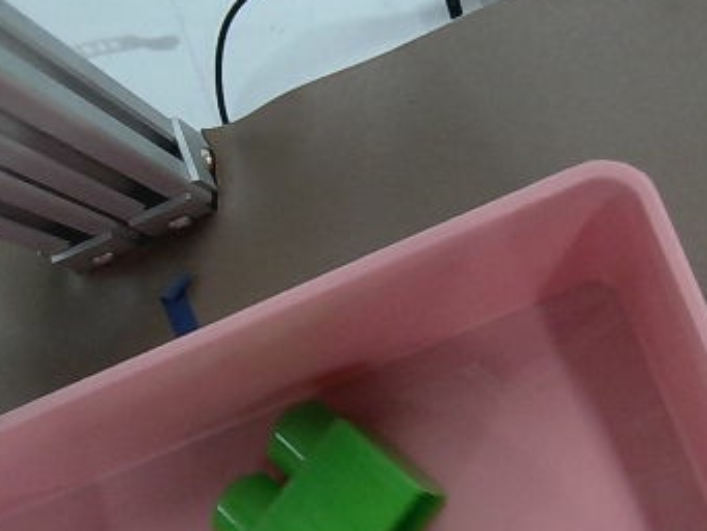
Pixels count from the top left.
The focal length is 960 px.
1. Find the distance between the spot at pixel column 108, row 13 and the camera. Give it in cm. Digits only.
53.4
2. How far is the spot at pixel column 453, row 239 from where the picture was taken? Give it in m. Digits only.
0.244
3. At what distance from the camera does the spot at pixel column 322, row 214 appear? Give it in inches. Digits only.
14.3
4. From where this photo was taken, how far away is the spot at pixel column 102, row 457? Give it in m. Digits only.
0.342
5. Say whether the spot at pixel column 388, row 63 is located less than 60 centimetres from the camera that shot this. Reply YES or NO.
YES
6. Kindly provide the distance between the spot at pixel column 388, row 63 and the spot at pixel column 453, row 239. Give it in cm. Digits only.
14.1
